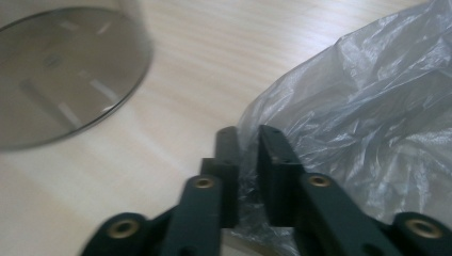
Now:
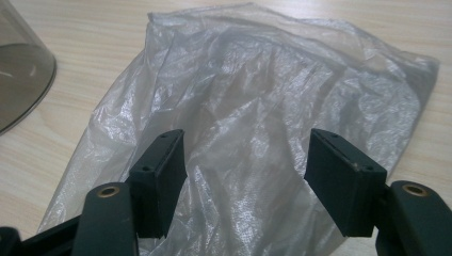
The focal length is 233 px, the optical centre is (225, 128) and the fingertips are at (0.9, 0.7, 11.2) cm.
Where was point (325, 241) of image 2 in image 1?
out of view
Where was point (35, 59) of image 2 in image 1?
[127, 30]
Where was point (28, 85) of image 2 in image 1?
[122, 67]
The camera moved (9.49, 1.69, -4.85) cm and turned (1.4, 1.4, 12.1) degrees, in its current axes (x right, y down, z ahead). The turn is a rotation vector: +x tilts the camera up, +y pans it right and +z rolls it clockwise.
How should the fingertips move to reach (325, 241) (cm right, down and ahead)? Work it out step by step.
In image 1: out of view, so can't triangulate
Depth by eye ≈ 12.1 cm
Right of the camera ≈ 5.3 cm
Down from the camera ≈ 6.0 cm
From the fingertips = (right, down, depth) - fingertips = (5.3, 6.0, 12.1) - (0.9, 0.7, 11.2) = (4.4, 5.3, 0.9) cm
Is that point where the fingertips would close? no
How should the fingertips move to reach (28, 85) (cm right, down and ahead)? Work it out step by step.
In image 1: (122, 67)
Lens distortion: small
Corrected for the turn = (122, 67) rotated by (-1.4, -1.4, -12.1) degrees = (106, 96)
Disparity in x = 106 - 28 = 78 px
Pixels from centre = 106 - 225 = -119 px
Depth = (focal length · move right - pixels from centre · move ahead) / disparity = (233 · 9.49 - (-119) · (-4.85)) / 78 = (2211.17 - 577.15) / 78 = 1634.02 / 78 = 20.9 cm
Right of the camera ≈ -17.9 cm
Down from the camera ≈ -3.8 cm
From the fingertips = (right, down, depth) - fingertips = (-17.9, -3.8, 20.9) - (0.9, 0.7, 11.2) = (-18.8, -4.5, 9.7) cm
Is that point where the fingertips would close? no
